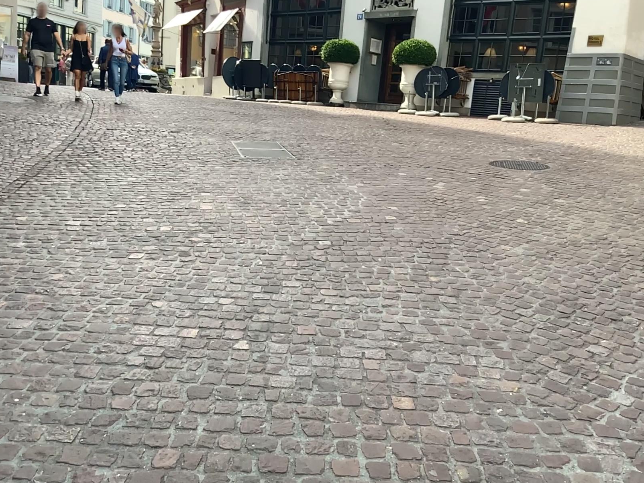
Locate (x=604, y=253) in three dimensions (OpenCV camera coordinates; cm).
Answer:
(207, 9, 472)

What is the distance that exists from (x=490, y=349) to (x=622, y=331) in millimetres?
811

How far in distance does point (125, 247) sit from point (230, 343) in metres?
1.65

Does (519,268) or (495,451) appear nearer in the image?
(495,451)

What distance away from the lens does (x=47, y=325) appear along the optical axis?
3.09 m

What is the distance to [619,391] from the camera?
275 cm

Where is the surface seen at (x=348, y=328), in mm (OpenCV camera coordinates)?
(133, 441, 3254)

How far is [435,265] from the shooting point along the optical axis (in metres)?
4.37

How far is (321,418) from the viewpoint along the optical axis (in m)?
2.42

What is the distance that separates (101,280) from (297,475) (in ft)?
6.84

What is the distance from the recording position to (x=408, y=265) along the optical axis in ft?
14.3

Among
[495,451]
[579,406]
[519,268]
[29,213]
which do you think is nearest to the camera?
[495,451]

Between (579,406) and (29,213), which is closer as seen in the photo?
(579,406)

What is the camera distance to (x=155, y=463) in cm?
210

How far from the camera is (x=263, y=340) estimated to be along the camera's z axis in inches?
120

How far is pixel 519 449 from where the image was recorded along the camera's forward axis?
90.8 inches

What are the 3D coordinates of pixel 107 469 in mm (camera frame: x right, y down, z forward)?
(-689, 733, 2064)

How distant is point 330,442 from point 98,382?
994 mm

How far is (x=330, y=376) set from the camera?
2.75 metres

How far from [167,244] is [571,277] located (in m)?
2.71

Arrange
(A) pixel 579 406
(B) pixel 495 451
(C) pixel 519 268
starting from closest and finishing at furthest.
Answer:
(B) pixel 495 451 → (A) pixel 579 406 → (C) pixel 519 268

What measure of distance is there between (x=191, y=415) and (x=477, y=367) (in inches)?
51.0
